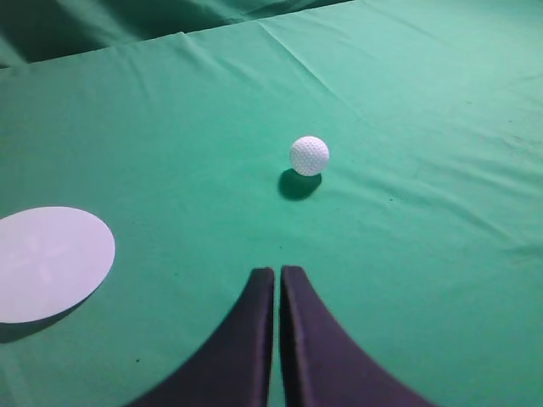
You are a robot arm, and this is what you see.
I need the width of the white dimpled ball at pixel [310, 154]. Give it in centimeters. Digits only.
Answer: 3.6
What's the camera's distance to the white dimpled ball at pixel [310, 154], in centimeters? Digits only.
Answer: 39.0
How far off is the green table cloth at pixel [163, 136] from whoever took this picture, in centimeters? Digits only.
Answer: 47.7
